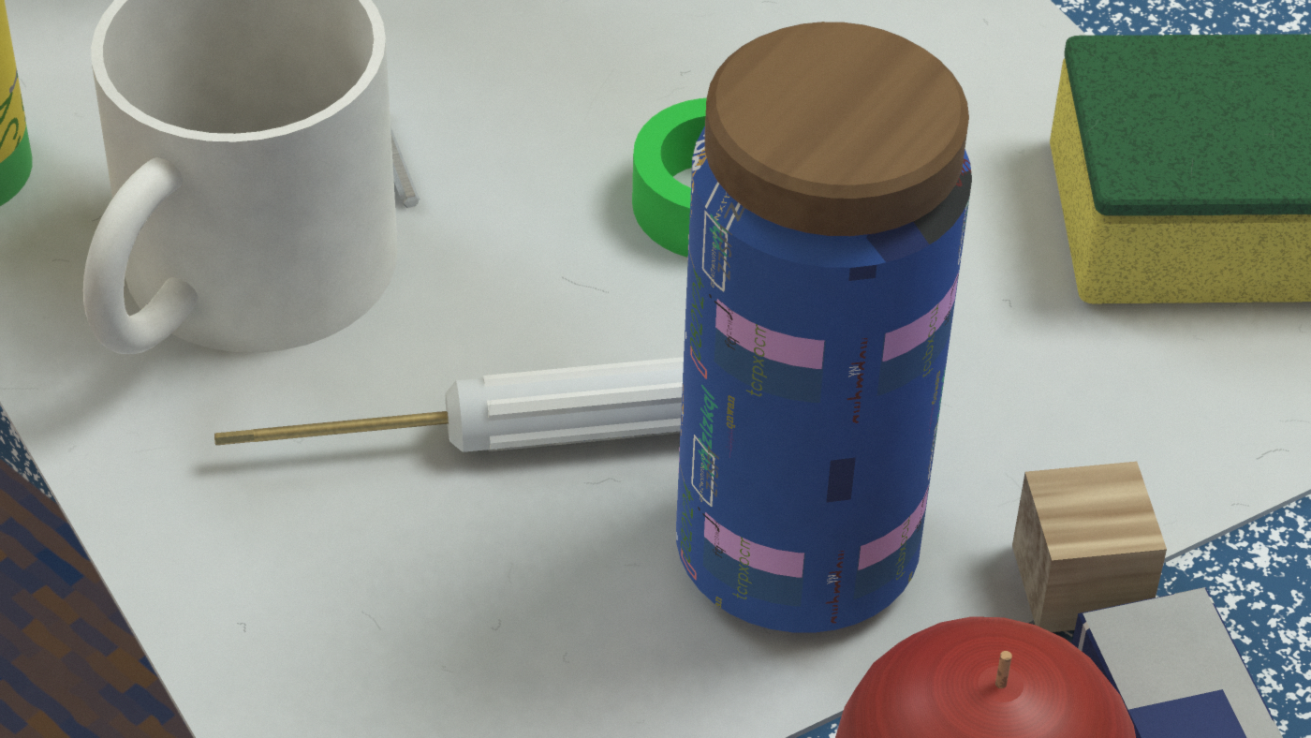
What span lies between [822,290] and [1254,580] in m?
0.176

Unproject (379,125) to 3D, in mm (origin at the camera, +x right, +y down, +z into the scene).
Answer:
(-72, -63, 760)

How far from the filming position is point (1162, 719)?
0.680m

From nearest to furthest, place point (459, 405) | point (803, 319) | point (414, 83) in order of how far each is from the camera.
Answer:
point (803, 319)
point (459, 405)
point (414, 83)

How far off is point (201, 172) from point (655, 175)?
0.442 feet

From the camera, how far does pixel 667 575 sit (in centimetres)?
73.4

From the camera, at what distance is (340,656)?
71.4 cm

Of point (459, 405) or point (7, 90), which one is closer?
point (459, 405)

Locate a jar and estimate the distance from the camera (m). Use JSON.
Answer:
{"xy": [817, 321], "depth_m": 0.635}

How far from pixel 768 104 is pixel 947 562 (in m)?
0.161

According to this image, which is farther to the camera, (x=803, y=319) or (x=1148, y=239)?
(x=1148, y=239)

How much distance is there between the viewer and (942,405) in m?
0.776

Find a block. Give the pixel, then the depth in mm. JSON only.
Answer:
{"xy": [1086, 541], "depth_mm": 708}

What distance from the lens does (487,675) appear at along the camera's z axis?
711mm

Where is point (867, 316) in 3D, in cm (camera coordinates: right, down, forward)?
(4.6, -1.2, 63.5)

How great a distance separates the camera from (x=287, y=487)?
75.1 cm

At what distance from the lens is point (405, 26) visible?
87.7cm

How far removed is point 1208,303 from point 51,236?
1.055ft

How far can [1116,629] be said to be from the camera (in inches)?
27.48
